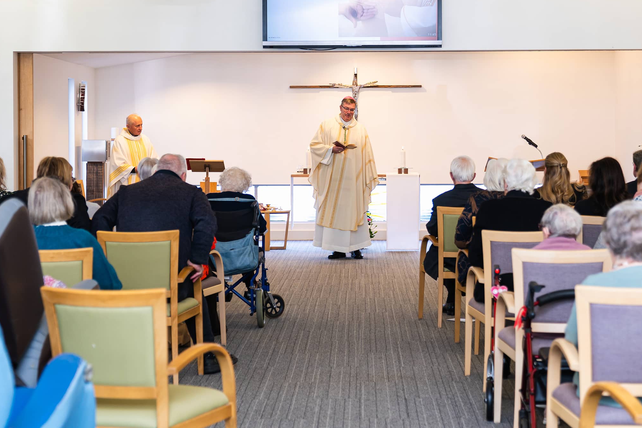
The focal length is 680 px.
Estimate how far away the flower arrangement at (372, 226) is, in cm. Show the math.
Edges: (368, 210), (374, 238)
True size ~ 35.7 cm
Size in the image = sqrt((374 - 368)**2 + (238 - 210)**2) = 29 px
Depth = focal length * true size / size in the image = 680 * 35.7 / 29 = 837.1 cm
